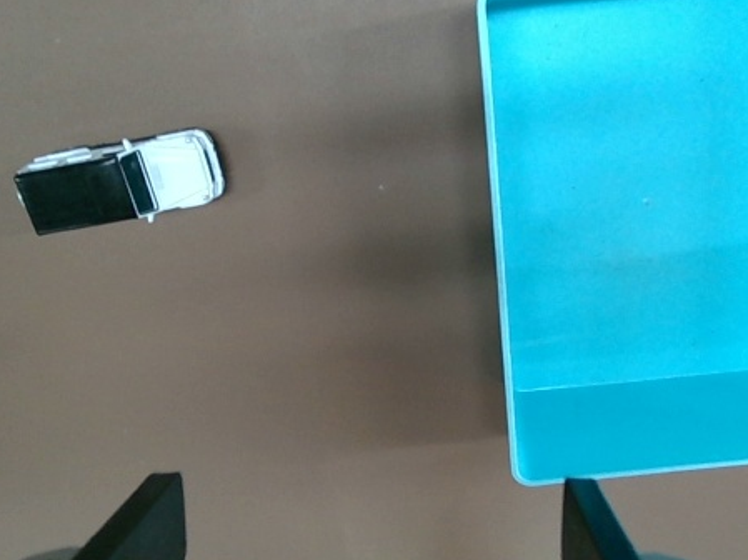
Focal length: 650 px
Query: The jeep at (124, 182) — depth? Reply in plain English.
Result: Measured from the camera, the jeep at (124, 182) is 41.4 centimeters away.
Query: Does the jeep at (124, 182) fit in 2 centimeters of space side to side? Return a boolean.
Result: false
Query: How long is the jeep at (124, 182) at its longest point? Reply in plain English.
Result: The overall length of the jeep at (124, 182) works out to 12.9 centimeters.
